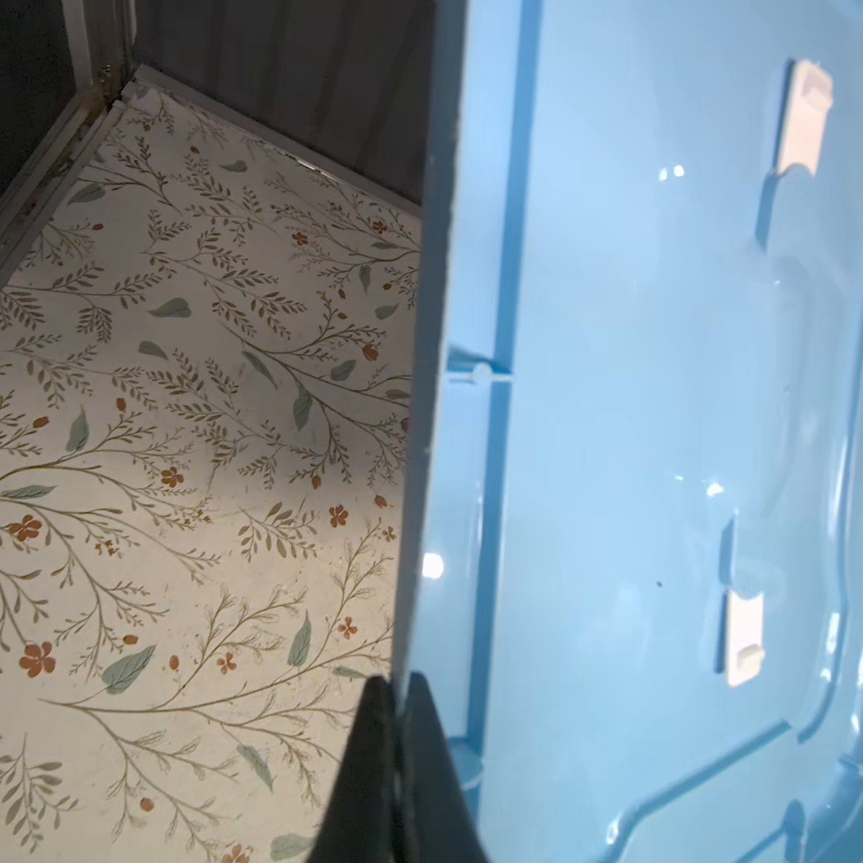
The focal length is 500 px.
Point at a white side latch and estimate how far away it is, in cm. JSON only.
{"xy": [745, 610], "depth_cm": 15.9}
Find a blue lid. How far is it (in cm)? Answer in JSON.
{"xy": [696, 325], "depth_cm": 13.3}
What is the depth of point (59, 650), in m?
0.31
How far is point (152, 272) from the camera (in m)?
0.42
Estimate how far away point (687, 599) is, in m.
0.14
